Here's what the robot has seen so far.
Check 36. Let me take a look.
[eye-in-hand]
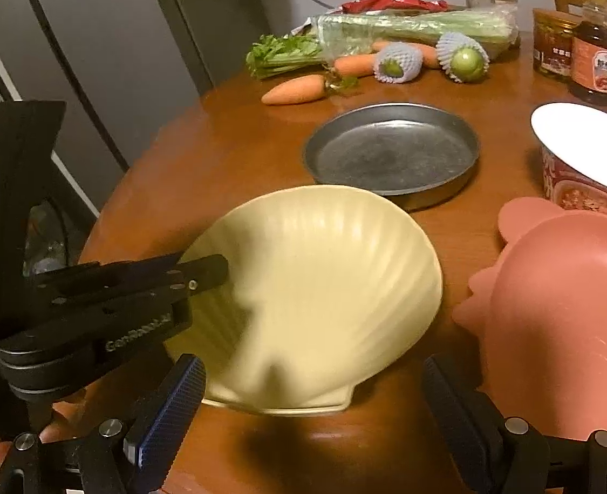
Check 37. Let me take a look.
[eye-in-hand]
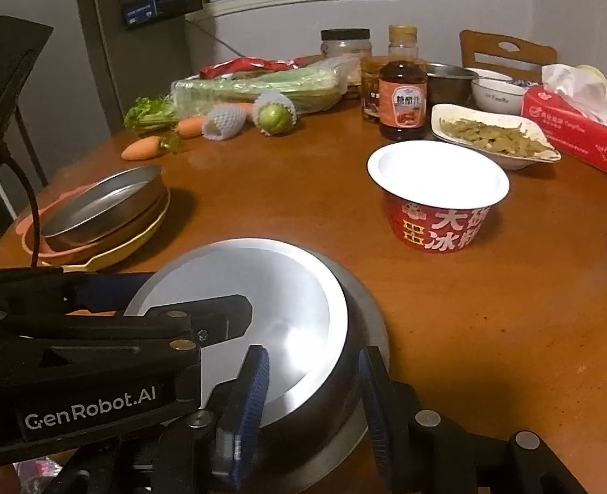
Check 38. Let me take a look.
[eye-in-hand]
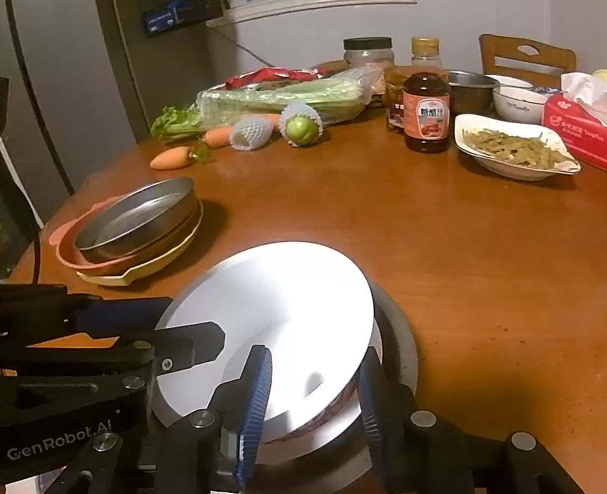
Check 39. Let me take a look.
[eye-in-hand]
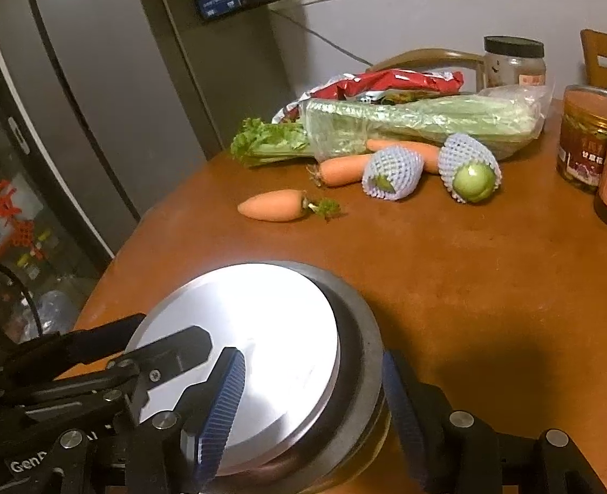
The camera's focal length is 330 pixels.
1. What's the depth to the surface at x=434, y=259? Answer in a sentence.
It's about 10.3 inches away.
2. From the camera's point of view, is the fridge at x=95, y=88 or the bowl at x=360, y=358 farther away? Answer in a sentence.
The fridge is further away.
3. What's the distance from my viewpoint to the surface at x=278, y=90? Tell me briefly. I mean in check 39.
48.0 inches or so.
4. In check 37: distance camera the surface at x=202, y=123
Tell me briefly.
About 18.9 inches from the camera.
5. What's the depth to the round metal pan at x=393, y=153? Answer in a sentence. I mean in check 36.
The camera is 10.2 inches from the round metal pan at x=393, y=153.
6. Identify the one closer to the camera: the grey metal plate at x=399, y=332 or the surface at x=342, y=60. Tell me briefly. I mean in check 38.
The grey metal plate at x=399, y=332, I think.
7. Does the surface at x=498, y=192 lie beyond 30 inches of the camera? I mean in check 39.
No
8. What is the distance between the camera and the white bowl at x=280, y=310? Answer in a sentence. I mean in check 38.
It's 6.8 inches away.
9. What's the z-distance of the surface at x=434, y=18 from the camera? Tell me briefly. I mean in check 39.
Roughly 37.1 inches.
